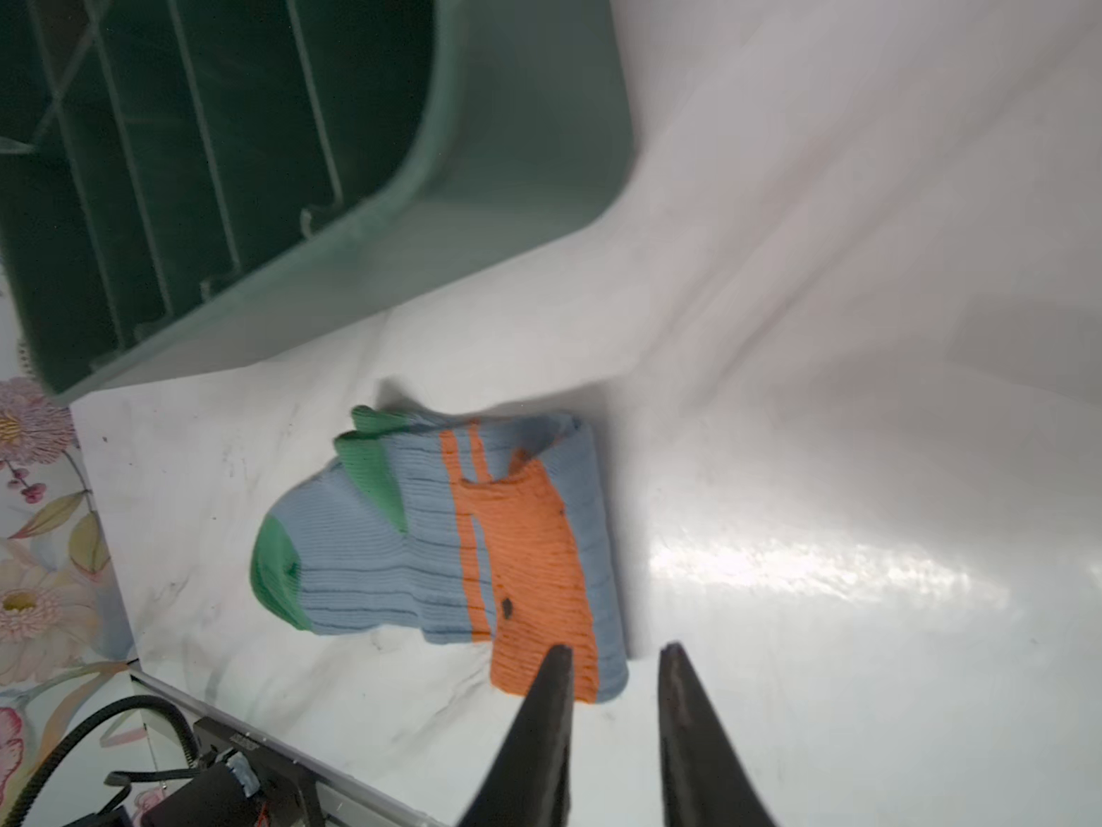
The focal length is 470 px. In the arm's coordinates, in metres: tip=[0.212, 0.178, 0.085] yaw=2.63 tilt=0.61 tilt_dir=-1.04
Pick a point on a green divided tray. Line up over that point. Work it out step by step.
Green divided tray: pixel (249, 168)
Where the gripper would land: (718, 531)
Error right in the picture ≈ -0.130 m
Error up in the picture ≈ 0.107 m
Picture right, in the arm's axes = (cos(yaw), sin(yaw)) = (cos(2.63), sin(2.63)) = (-0.872, 0.490)
Picture up, in the arm's axes = (-sin(yaw), cos(yaw)) = (-0.490, -0.872)
Move = error right × picture right + error up × picture up = -0.130 × (-0.872, 0.490) + 0.107 × (-0.490, -0.872) = (0.061, -0.157) m
Goal = tip + move = (0.212, 0.178) + (0.061, -0.157) = (0.273, 0.021) m
Length of the move = √(0.061² + (-0.157)²) = 0.168 m
Lined up already (within 0.02 m)? 0.168 ≥ 0.02, so no
